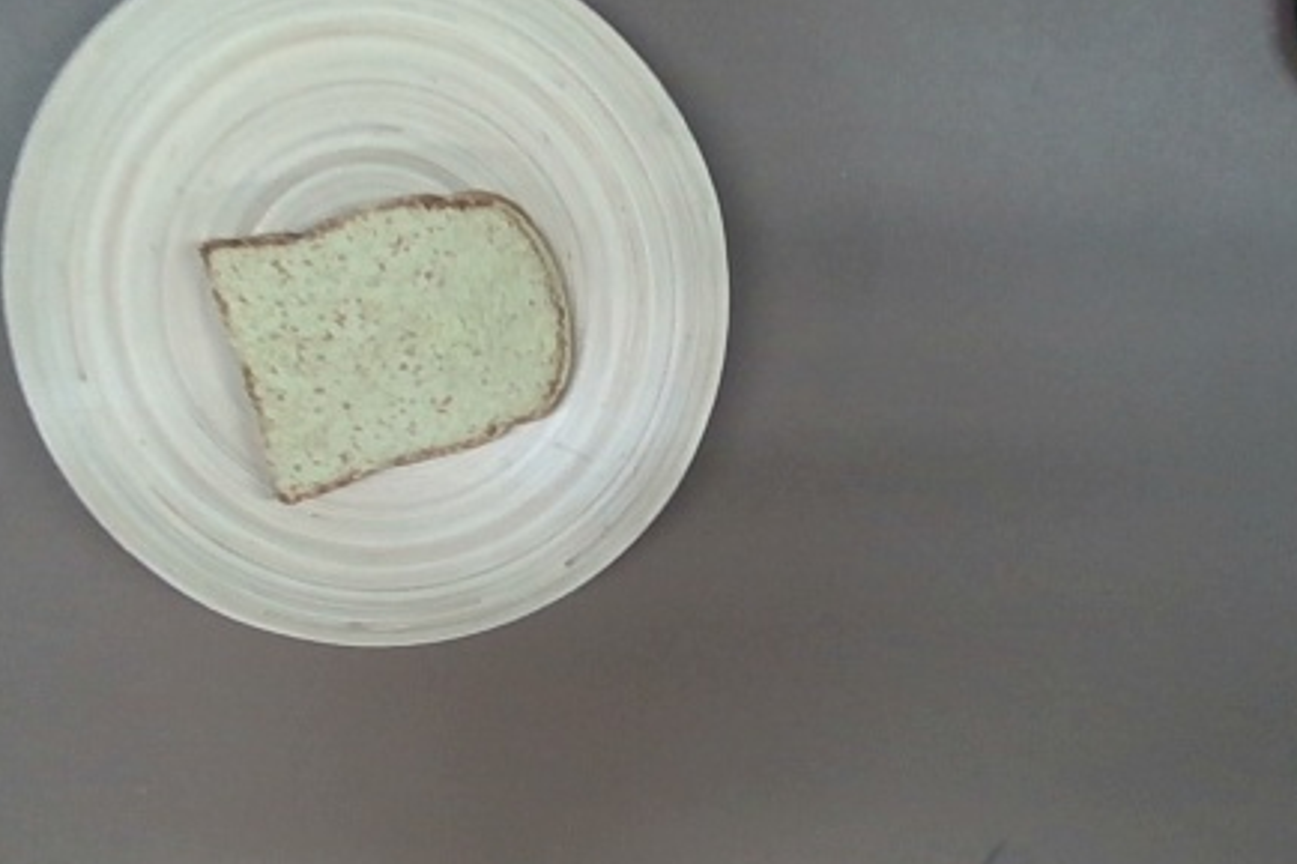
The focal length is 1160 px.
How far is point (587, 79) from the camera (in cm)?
47.8
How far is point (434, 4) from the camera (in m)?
0.464
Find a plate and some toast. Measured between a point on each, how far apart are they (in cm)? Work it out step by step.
Plate: pixel (135, 159), depth: about 47.7 cm
Toast: pixel (389, 342), depth: about 50.6 cm
Difference in the image plane: about 12.4 cm
Depth difference = 50.6 - 47.7 = 2.9 cm
Straight-line distance = sqrt(difference in the image plane^2 + depth difference^2) = sqrt(12.4^2 + 2.9^2) = 12.7 cm
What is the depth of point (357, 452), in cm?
51.8
